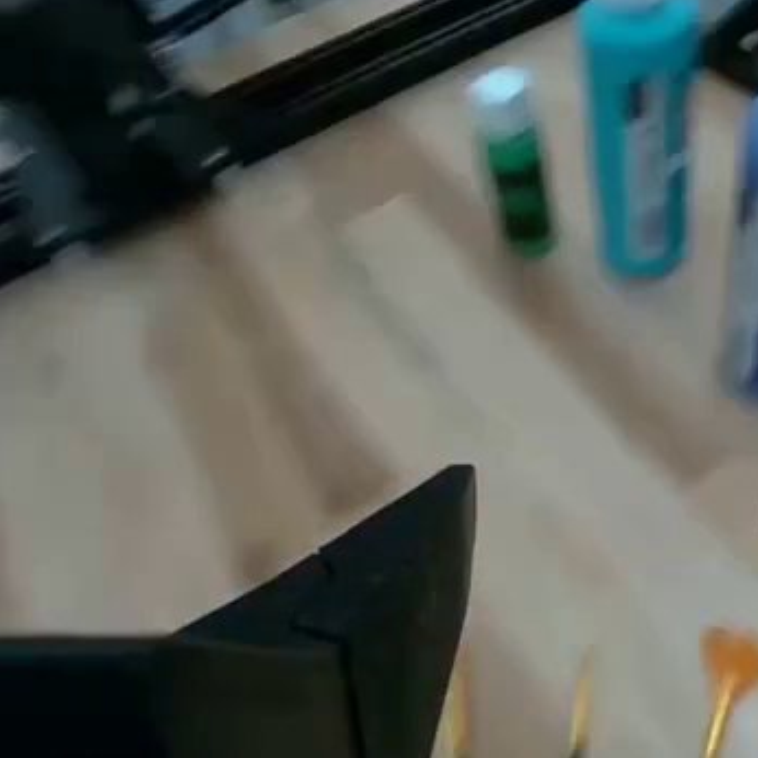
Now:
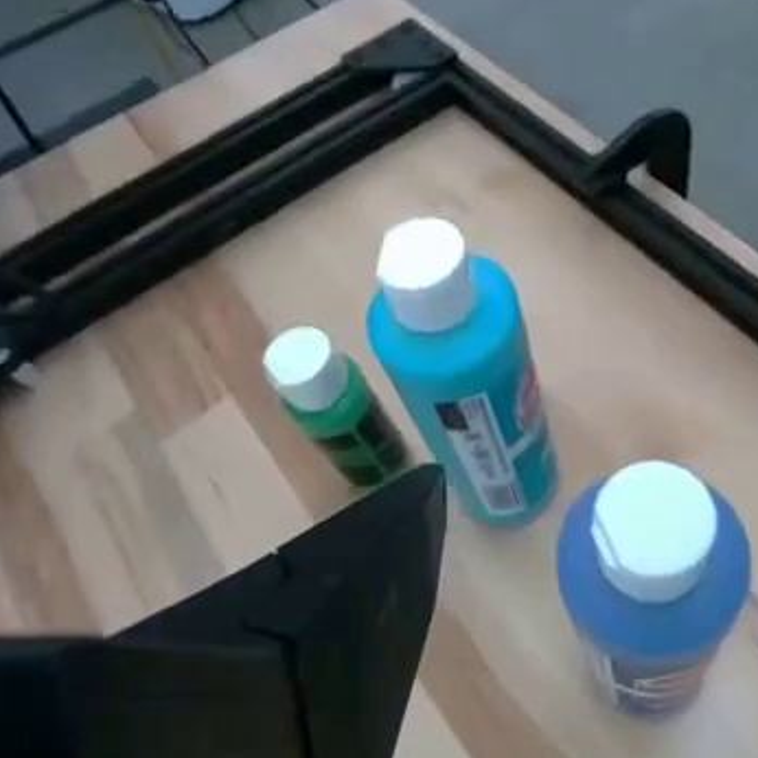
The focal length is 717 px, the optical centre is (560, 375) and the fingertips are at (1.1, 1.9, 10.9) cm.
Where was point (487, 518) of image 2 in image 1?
[628, 267]
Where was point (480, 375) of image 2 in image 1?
[666, 56]
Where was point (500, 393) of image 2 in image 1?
[675, 84]
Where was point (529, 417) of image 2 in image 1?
[686, 133]
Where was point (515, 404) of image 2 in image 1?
[683, 105]
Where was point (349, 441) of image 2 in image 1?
[521, 182]
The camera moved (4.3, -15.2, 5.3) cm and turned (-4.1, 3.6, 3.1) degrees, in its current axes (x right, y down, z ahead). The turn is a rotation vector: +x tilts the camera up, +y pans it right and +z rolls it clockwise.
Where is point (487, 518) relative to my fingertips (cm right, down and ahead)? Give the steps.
In image 1: (628, 267)
Lens distortion: small
Without the rotation = (628, 267) rotated by (4.1, -3.6, -3.1) degrees = (576, 212)
Parallax in y = 212 - 518 = -306 px
Pixels from centre = 212 - 375 = -163 px
Depth = (focal length * move down - pixels from centre * move ahead) / parallax = (717 * (-15.2) - (-163) * 5.3) / (-306) = (-10898.4 - (-863.9)) / (-306) = -10034.5 / (-306) = 32.8 cm
Right of the camera = (x - centre x) * depth / focal length = (487 - 560) * 32.8 / 717 = -3.3 cm
Down from the camera = (y - centre y) * depth / focal length = (518 - 375) * 32.8 / 717 = 6.5 cm
Offset = (right, down, depth) - fingertips = (-3.3, 6.5, 32.8) - (1.1, 1.9, 10.9) = (-4.4, 4.6, 21.9) cm
Between the fingers? no
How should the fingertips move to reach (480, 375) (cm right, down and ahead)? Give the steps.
In image 1: (666, 56)
Lens distortion: small
Without the rotation = (666, 56) rotated by (4.1, -3.6, -3.1) degrees = (604, -9)
Parallax in y = -9 - 375 = -384 px
Pixels from centre = -9 - 375 = -384 px
Depth = (focal length * move down - pixels from centre * move ahead) / parallax = (717 * (-15.2) - (-384) * 5.3) / (-384) = (-10898.4 - (-2035.2)) / (-384) = -8863.2 / (-384) = 23.1 cm
Right of the camera = (x - centre x) * depth / focal length = (480 - 560) * 23.1 / 717 = -2.6 cm
Down from the camera = (y - centre y) * depth / focal length = (375 - 375) * 23.1 / 717 = 0.0 cm
Offset = (right, down, depth) - fingertips = (-2.6, 0.0, 23.1) - (1.1, 1.9, 10.9) = (-3.7, -1.9, 12.2) cm
Between the fingers? no
